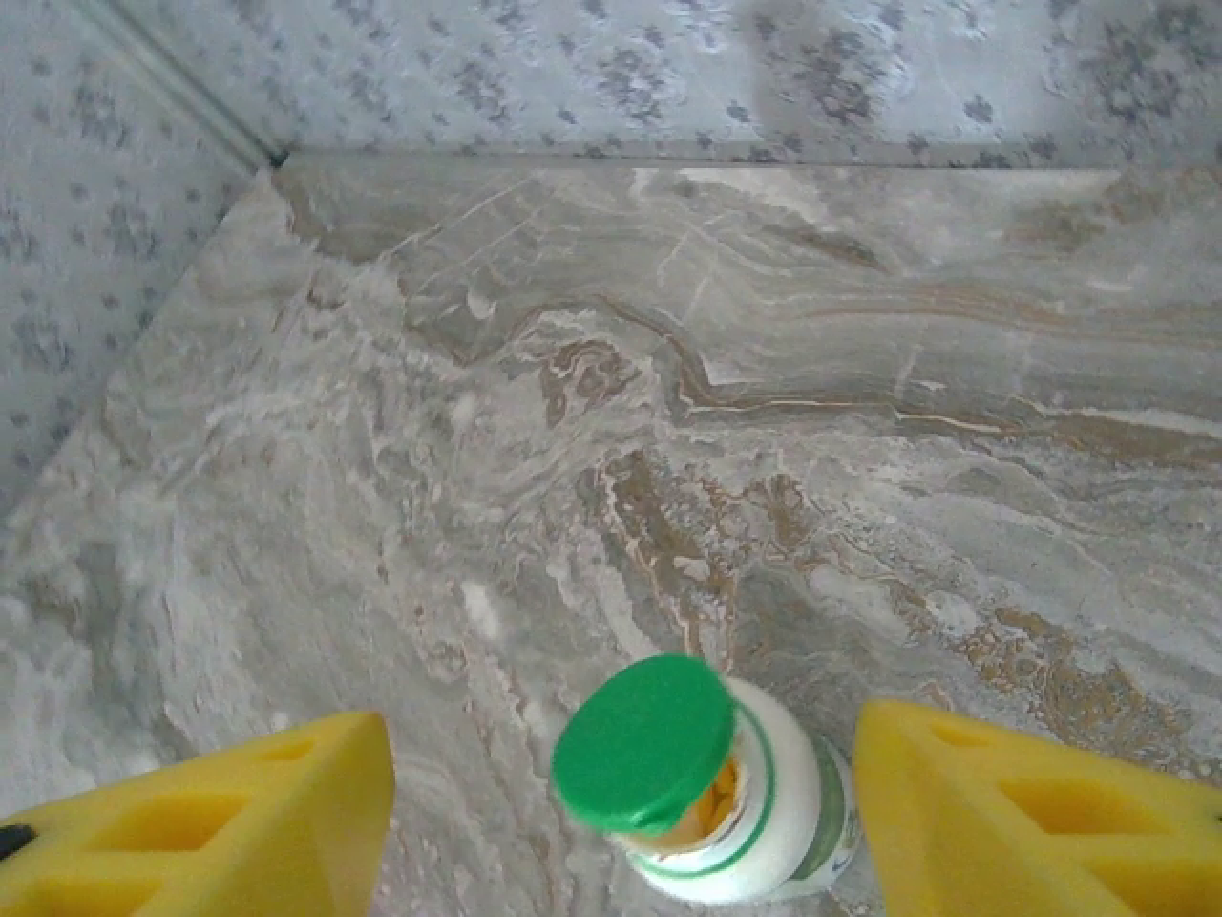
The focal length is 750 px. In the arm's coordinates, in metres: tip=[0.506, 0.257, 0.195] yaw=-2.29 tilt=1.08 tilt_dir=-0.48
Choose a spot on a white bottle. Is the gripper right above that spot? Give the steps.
White bottle: pixel (764, 826)
Where the gripper would land: (775, 820)
Error right in the image ≈ -0.002 m
Error up in the image ≈ -0.001 m
Image right, in the arm's axes = (cos(yaw), sin(yaw)) = (cos(-2.29), sin(-2.29)) = (-0.659, -0.752)
Image up, in the arm's axes = (-sin(yaw), cos(yaw)) = (0.752, -0.659)
Move = error right × image right + error up × image up = -0.002 × (-0.659, -0.752) + (-0.001) × (0.752, -0.659) = (0.001, 0.002) m
New position = tip + move = (0.506, 0.257) + (0.001, 0.002) = (0.507, 0.259) m
Distance to move = √(0.001² + 0.002²) = 0.002 m
Lined up (within 0.02 m)? 0.002 < 0.02, so yes
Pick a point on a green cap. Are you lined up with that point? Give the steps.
Green cap: pixel (644, 742)
Where the gripper would land: (775, 820)
Error right in the image ≈ -0.018 m
Error up in the image ≈ 0.013 m
Image right, in the arm's axes = (cos(yaw), sin(yaw)) = (cos(-2.29), sin(-2.29)) = (-0.659, -0.752)
Image up, in the arm's axes = (-sin(yaw), cos(yaw)) = (0.752, -0.659)
Move = error right × image right + error up × image up = -0.018 × (-0.659, -0.752) + 0.013 × (0.752, -0.659) = (0.022, 0.005) m
New position = tip + move = (0.506, 0.257) + (0.022, 0.005) = (0.528, 0.262) m
Distance to move = √(0.022² + 0.005²) = 0.023 m
Lined up (within 0.02 m)? 0.023 ≥ 0.02, so no
